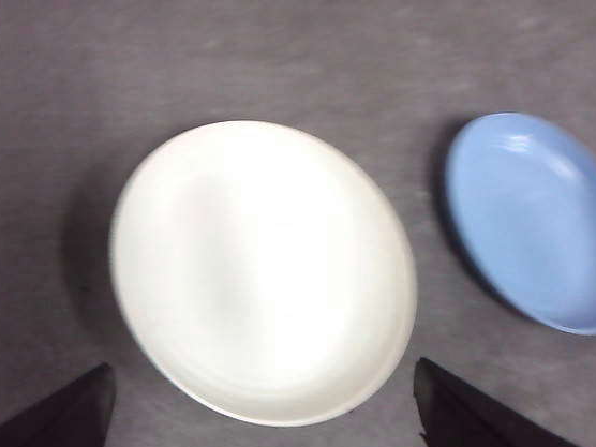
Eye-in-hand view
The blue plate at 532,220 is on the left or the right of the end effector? right
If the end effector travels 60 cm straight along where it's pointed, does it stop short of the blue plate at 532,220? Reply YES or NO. NO
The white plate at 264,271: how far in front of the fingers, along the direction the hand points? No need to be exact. ~21 cm
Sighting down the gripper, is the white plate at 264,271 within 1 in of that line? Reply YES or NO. NO
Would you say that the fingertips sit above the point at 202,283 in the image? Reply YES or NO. NO
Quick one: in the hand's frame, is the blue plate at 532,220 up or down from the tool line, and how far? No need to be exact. down by 5 cm
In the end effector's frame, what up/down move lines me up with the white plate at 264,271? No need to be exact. down by 6 cm
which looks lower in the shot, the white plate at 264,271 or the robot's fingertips the robot's fingertips
